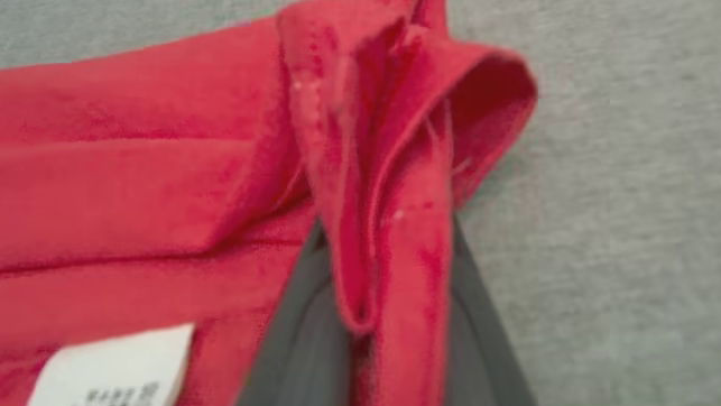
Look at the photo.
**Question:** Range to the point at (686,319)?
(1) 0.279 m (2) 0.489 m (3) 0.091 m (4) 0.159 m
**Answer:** 3

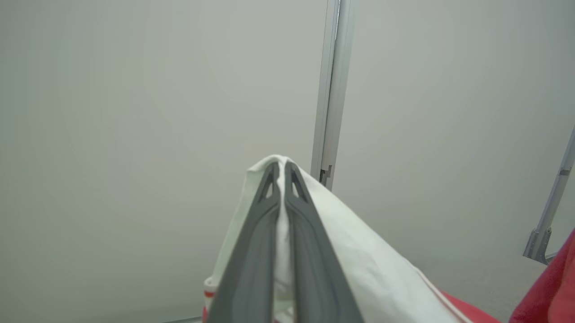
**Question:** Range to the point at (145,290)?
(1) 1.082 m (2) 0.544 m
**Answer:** 2

